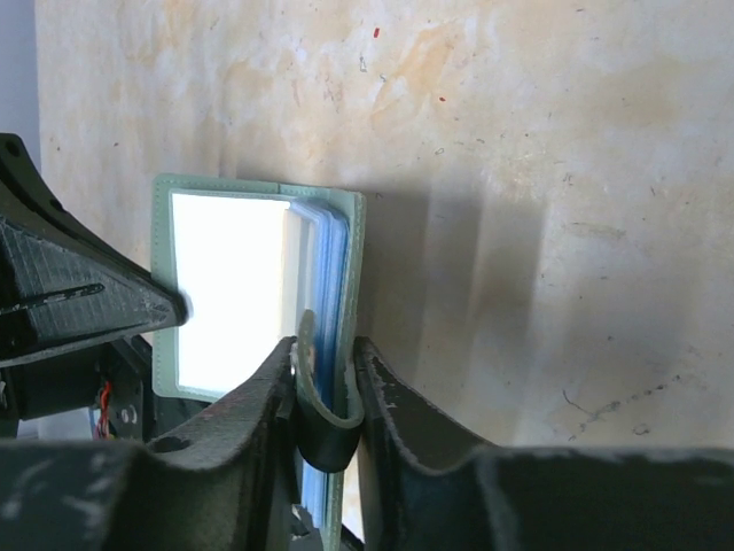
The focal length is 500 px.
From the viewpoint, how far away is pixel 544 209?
0.431ft

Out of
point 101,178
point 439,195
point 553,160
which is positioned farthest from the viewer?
point 101,178

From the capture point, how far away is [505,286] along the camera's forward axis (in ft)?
0.463

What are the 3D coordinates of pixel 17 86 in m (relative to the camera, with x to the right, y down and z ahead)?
(-0.400, -0.216, 0.543)

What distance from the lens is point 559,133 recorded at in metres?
0.127

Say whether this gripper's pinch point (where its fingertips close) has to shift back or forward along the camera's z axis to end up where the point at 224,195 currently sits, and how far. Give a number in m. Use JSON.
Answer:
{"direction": "forward", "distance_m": 0.049}

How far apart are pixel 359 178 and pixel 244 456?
0.426ft

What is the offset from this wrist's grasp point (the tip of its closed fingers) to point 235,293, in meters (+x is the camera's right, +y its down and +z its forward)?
(-0.044, -0.014, 0.059)

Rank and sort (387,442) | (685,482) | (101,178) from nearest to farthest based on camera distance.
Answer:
(685,482), (387,442), (101,178)

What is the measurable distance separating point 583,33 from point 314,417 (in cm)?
11.0

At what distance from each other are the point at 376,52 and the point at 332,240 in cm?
7.3

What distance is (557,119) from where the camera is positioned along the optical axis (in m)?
0.127

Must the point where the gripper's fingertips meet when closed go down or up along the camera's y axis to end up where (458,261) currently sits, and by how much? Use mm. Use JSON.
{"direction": "up", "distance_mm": 26}

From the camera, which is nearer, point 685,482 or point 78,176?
point 685,482

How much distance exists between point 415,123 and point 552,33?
0.047 metres

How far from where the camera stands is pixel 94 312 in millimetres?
212

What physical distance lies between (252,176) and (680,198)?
0.172 meters

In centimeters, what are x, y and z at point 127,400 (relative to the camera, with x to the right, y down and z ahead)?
(-17.9, 9.3, 36.0)

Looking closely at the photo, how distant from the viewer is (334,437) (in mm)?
110

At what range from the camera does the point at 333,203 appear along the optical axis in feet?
0.500

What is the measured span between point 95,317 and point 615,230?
204 mm

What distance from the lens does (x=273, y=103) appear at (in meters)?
0.213

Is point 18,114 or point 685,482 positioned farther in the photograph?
point 18,114

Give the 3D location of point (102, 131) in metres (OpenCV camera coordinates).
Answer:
(-0.208, -0.113, 0.378)

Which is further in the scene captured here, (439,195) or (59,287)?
(59,287)

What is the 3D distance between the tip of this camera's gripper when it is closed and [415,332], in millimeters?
33

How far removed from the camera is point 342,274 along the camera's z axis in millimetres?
137
